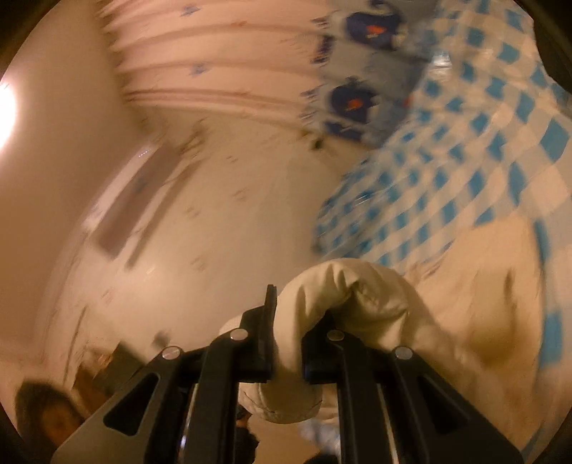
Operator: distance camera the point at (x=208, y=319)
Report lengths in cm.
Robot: 111.7 cm.
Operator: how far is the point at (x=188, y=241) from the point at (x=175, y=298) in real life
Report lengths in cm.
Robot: 36.7 cm.
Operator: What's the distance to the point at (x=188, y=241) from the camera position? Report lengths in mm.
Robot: 1284 mm.
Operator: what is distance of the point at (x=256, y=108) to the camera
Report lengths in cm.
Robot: 102.5 cm.
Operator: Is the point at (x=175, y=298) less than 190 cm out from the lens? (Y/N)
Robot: Y.
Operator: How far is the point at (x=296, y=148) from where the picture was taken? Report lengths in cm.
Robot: 138.9 cm.
